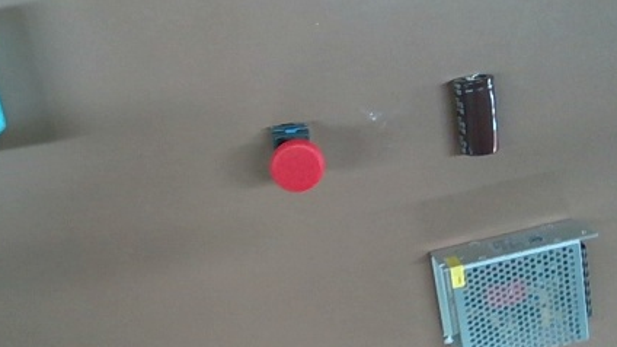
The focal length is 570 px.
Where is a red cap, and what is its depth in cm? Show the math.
Position in the image: (297, 165)
Edges: (271, 165), (325, 165)
Span in pixels = 325 − 271 = 54 px
True span ≈ 3.8 cm
Depth = focal length × true span / span in pixels = 570 × 3.8 / 54 = 40.1 cm
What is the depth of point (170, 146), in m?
0.475
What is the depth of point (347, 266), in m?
0.507
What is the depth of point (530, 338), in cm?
49.2
